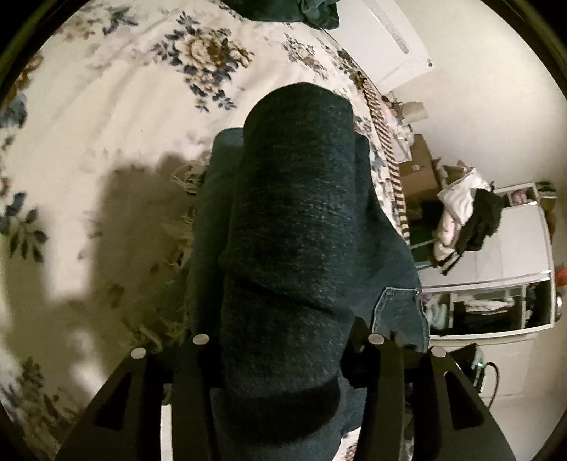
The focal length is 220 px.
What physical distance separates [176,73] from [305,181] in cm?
28.2

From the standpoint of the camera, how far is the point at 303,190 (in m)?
0.075

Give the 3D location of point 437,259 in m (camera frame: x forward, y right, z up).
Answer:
(1.464, 1.251, -0.157)

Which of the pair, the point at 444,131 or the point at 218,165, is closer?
the point at 218,165

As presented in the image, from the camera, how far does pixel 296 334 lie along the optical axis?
68 mm

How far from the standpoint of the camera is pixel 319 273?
0.072 m

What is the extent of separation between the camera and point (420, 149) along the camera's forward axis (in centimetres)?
131.7

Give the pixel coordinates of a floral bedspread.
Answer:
(106, 106)

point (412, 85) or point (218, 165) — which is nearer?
point (218, 165)

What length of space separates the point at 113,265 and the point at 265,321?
0.168m

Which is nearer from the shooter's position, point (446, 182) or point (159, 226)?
point (159, 226)

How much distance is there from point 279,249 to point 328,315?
0.028 meters

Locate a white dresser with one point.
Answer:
(496, 248)

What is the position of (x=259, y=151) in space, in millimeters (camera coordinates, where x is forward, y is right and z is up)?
(82, -10, 36)

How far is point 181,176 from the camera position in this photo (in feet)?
0.664

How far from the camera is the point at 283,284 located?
0.070 metres

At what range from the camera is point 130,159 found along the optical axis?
166mm

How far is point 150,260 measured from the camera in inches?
6.83

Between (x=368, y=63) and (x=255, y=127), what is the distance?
1.296m
